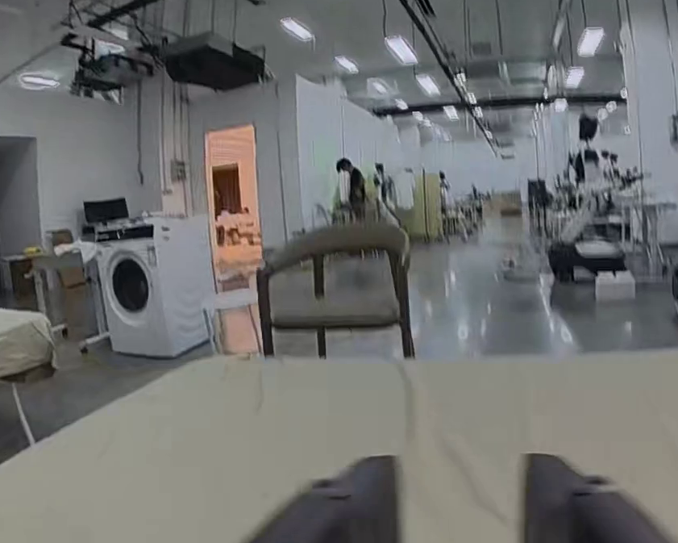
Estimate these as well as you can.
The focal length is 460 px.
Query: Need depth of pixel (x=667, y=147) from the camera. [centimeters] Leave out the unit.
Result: 468.6
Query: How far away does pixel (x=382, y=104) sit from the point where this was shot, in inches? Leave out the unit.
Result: 326.2
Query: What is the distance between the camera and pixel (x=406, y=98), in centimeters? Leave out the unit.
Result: 817.0
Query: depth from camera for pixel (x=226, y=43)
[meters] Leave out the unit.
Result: 6.445
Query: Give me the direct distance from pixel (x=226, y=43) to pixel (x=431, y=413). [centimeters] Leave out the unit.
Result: 705.9
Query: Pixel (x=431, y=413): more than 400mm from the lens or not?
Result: Yes.
